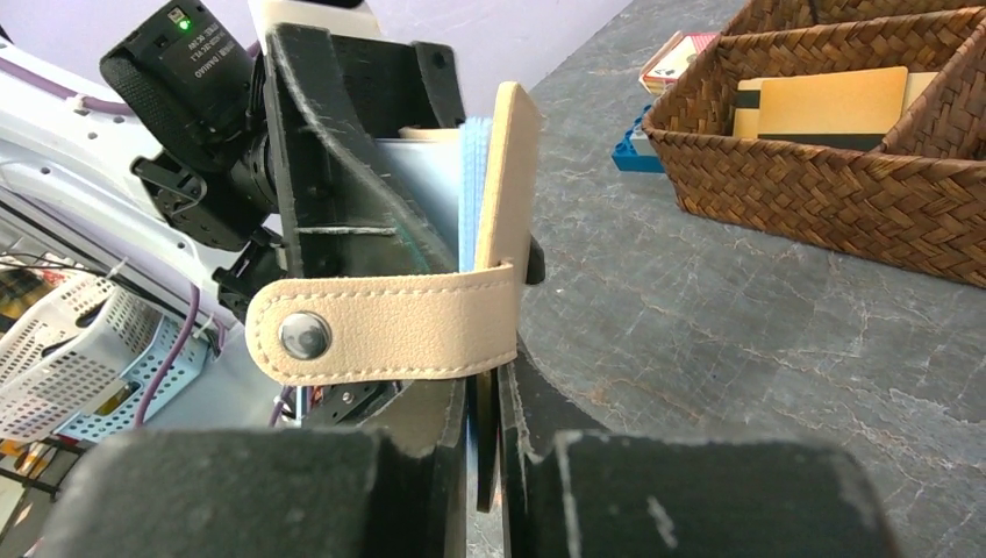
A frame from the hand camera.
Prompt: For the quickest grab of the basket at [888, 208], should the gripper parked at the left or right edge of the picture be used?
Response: right

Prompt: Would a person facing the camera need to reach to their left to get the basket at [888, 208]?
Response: yes

